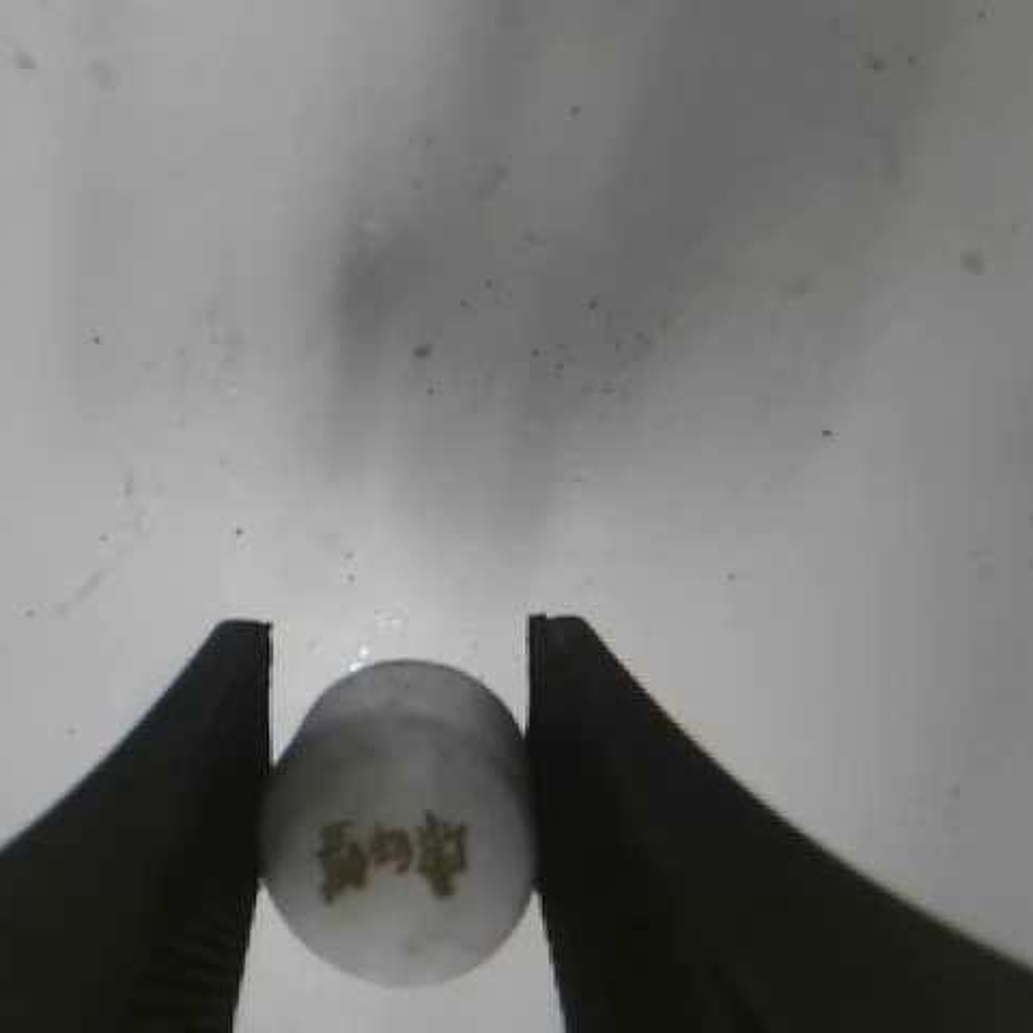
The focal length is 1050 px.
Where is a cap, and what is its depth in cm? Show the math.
Pixel: (394, 823)
Endpoints: (399, 661), (399, 986)
Size in the image = 986 - 661 = 325 px
Real size ≈ 3.2 cm
Distance from the camera = focal length × real size / size in the image = 1050 × 3.2 / 325 = 10.3 cm
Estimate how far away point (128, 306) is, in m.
0.148
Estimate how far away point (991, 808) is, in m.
0.160
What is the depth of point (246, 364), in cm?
14.9
